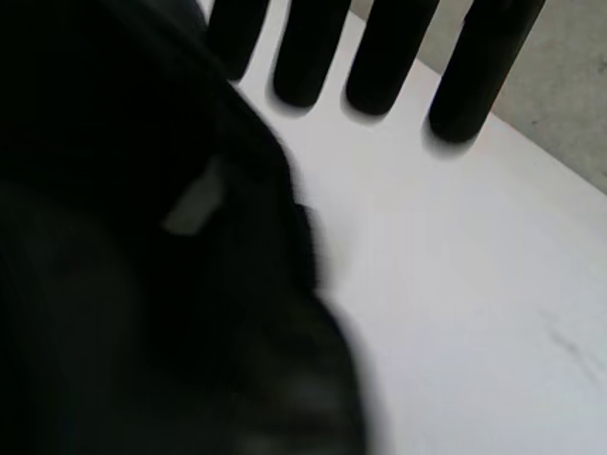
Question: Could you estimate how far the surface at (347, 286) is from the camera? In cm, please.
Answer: It's about 24.3 centimeters away.

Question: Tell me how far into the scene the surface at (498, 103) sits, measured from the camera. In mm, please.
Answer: Looks like 644 millimeters.

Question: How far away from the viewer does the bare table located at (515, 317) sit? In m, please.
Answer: Approximately 0.306 meters.

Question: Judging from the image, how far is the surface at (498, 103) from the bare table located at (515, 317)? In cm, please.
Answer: Close to 40.1 centimeters.

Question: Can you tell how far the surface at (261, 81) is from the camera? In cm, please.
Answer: Looks like 34.9 centimeters.

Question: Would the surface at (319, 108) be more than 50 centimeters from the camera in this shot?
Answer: No

